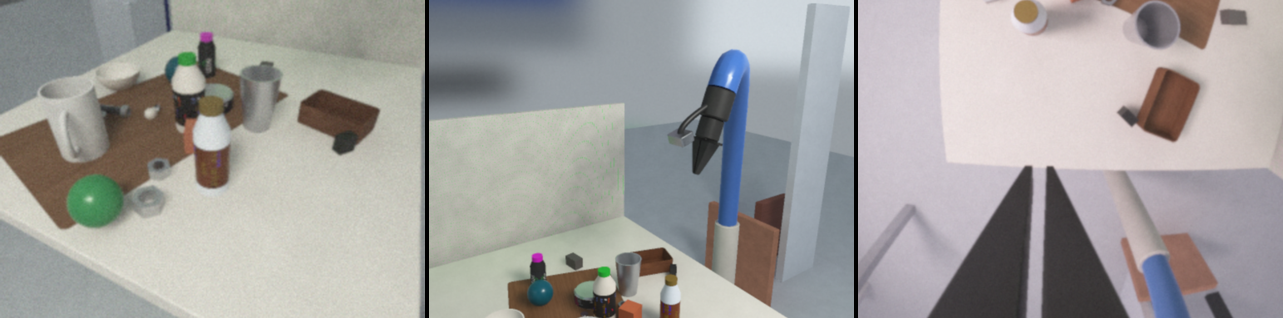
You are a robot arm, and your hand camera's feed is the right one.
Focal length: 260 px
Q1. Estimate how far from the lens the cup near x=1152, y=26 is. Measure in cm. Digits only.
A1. 37.8

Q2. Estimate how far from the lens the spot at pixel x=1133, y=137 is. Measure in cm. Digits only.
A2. 48.5

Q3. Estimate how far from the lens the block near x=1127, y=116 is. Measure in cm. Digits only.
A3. 43.6

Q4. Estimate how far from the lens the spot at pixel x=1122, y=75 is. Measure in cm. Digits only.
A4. 43.5

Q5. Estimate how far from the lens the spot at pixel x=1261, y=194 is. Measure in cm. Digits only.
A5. 147.2

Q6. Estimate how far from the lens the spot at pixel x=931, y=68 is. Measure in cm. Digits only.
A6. 102.1

